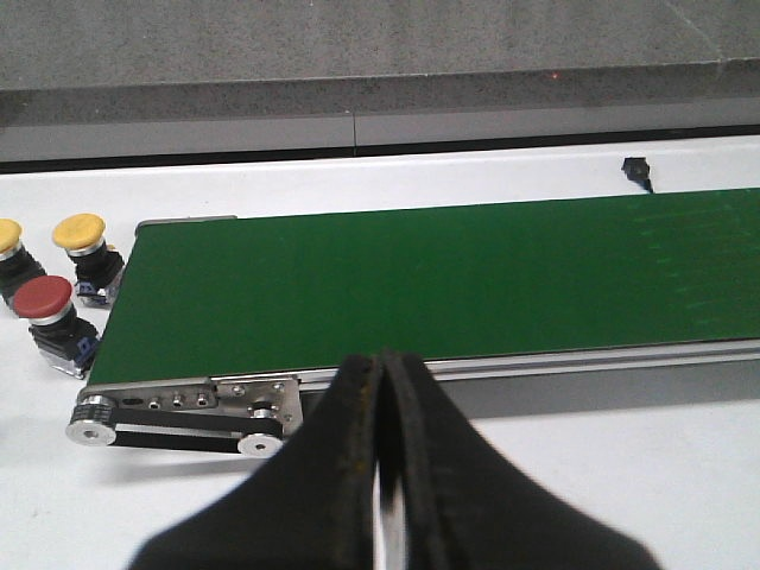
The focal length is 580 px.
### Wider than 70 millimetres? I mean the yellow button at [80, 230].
no

